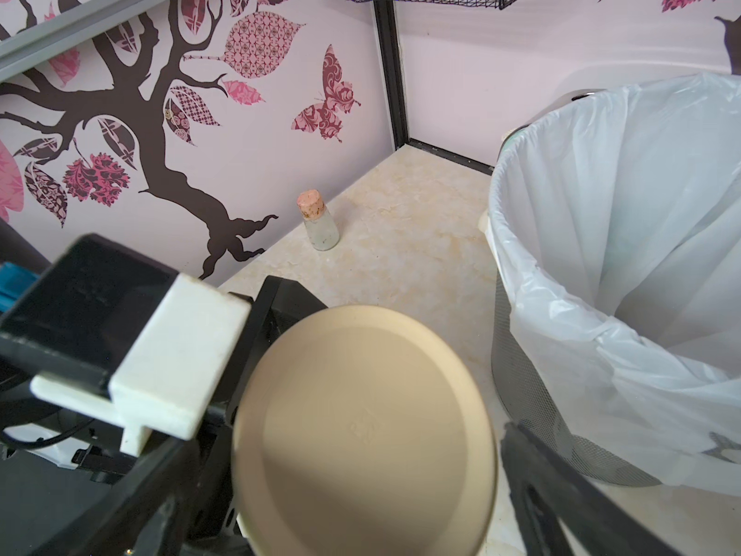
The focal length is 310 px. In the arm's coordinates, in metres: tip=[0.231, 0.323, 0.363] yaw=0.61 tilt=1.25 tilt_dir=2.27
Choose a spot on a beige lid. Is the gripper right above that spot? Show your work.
Beige lid: pixel (366, 454)
Going straight down, the gripper lands at: (353, 446)
Offset right in the picture ≈ 0.004 m
Offset up in the picture ≈ -0.001 m
Picture right, in the arm's axes = (cos(yaw), sin(yaw)) = (cos(0.61), sin(0.61)) = (0.820, 0.573)
Picture up, in the arm's axes = (-sin(yaw), cos(yaw)) = (-0.573, 0.820)
Move = offset right × picture right + offset up × picture up = 0.004 × (0.820, 0.573) + (-0.001) × (-0.573, 0.820) = (0.004, 0.001) m
Target = tip + move = (0.231, 0.323) + (0.004, 0.001) = (0.235, 0.324) m
Distance to move = √(0.004² + 0.001²) = 0.004 m
Lined up (within 0.02 m)? 0.004 < 0.02, so yes
